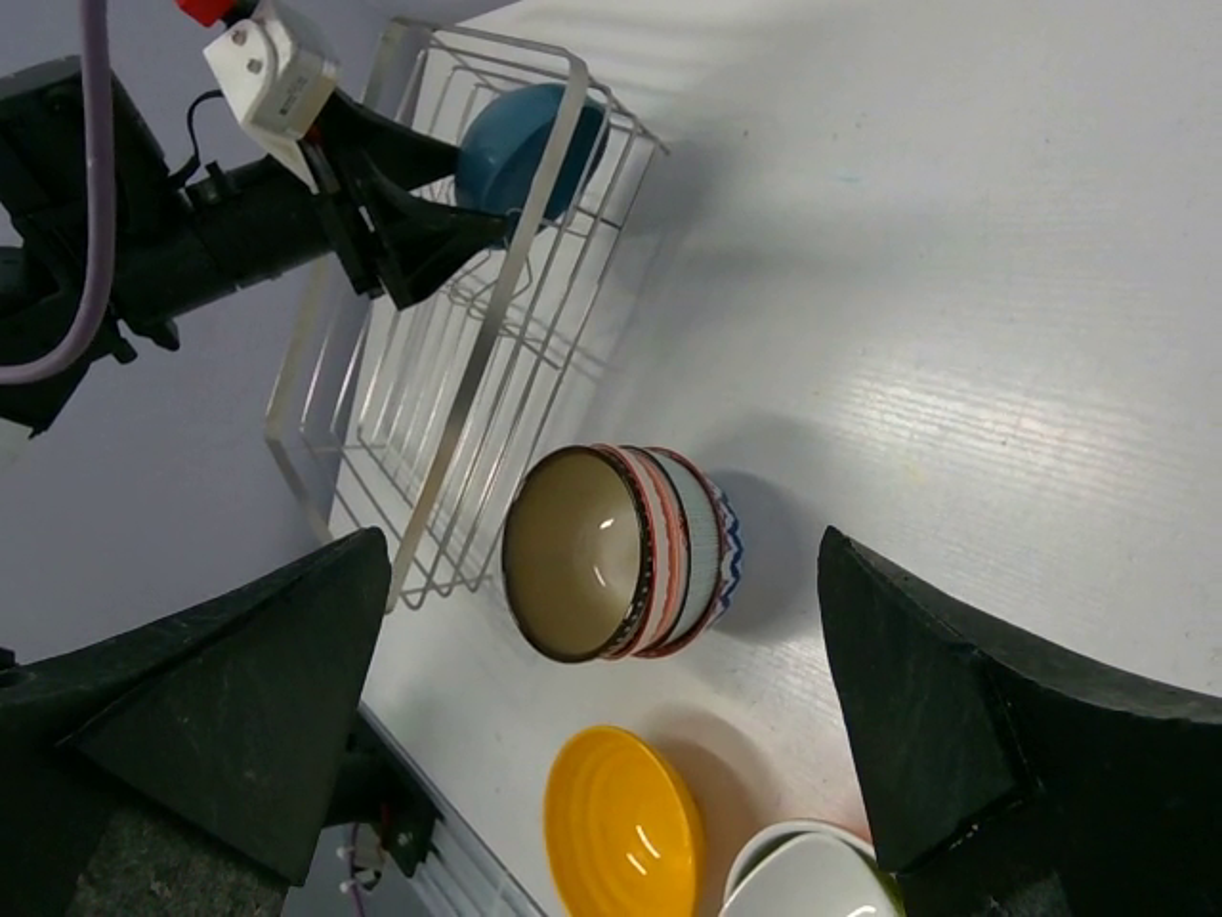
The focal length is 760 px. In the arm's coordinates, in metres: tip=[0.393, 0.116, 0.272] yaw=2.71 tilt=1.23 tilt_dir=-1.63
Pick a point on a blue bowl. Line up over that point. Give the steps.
Blue bowl: at (503, 144)
Spot straight below the gripper: (1050, 577)
Error right in the picture ≈ -0.226 m
Error up in the picture ≈ 0.254 m
Picture right, in the arm's axes = (cos(yaw), sin(yaw)) = (cos(2.71), sin(2.71)) = (-0.908, 0.418)
Picture up, in the arm's axes = (-sin(yaw), cos(yaw)) = (-0.418, -0.908)
Move = error right · picture right + error up · picture up = -0.226 · (-0.908, 0.418) + 0.254 · (-0.418, -0.908) = (0.099, -0.325) m
New position = tip + move = (0.393, 0.116) + (0.099, -0.325) = (0.492, -0.209) m
Length of the move = √(0.099² + (-0.325)²) = 0.340 m
Already lined up (within 0.02 m)? 0.340 ≥ 0.02, so no
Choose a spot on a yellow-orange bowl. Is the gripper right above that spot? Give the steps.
Yellow-orange bowl: at (621, 816)
Spot straight below the gripper: (1050, 577)
Error right in the picture ≈ -0.251 m
Error up in the picture ≈ -0.140 m
Picture right, in the arm's axes = (cos(yaw), sin(yaw)) = (cos(2.71), sin(2.71)) = (-0.908, 0.418)
Picture up, in the arm's axes = (-sin(yaw), cos(yaw)) = (-0.418, -0.908)
Move = error right · picture right + error up · picture up = -0.251 · (-0.908, 0.418) + (-0.140) · (-0.418, -0.908) = (0.286, 0.022) m
New position = tip + move = (0.393, 0.116) + (0.286, 0.022) = (0.679, 0.138) m
Length of the move = √(0.286² + 0.022²) = 0.287 m
Lined up (within 0.02 m)? 0.287 ≥ 0.02, so no
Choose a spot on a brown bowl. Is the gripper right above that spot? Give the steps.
Brown bowl: at (579, 543)
Spot straight below the gripper: (1050, 577)
Error right in the picture ≈ -0.226 m
Error up in the picture ≈ 0.024 m
Picture right, in the arm's axes = (cos(yaw), sin(yaw)) = (cos(2.71), sin(2.71)) = (-0.908, 0.418)
Picture up, in the arm's axes = (-sin(yaw), cos(yaw)) = (-0.418, -0.908)
Move = error right · picture right + error up · picture up = -0.226 · (-0.908, 0.418) + 0.024 · (-0.418, -0.908) = (0.195, -0.116) m
New position = tip + move = (0.393, 0.116) + (0.195, -0.116) = (0.588, 0.000) m
Length of the move = √(0.195² + (-0.116)²) = 0.227 m
Lined up (within 0.02 m)? 0.227 ≥ 0.02, so no
